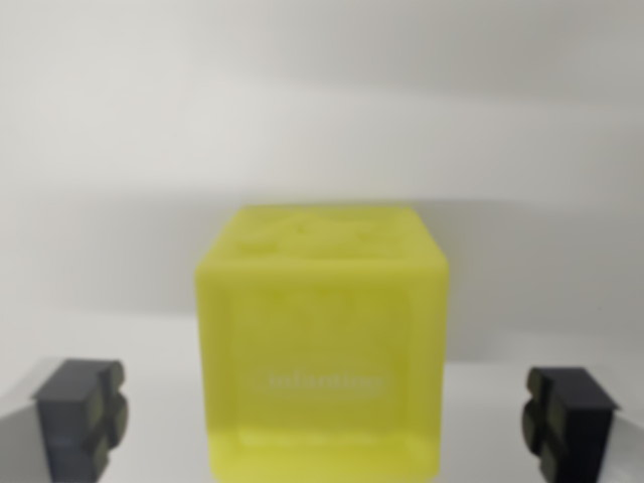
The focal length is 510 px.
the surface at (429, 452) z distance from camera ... 0.115 m
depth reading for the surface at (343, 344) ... 0.109 m
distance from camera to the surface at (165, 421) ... 0.173 m
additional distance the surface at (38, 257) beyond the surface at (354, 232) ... 0.032 m
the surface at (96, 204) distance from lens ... 0.156 m
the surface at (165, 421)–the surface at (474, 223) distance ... 0.121 m
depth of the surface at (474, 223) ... 0.155 m
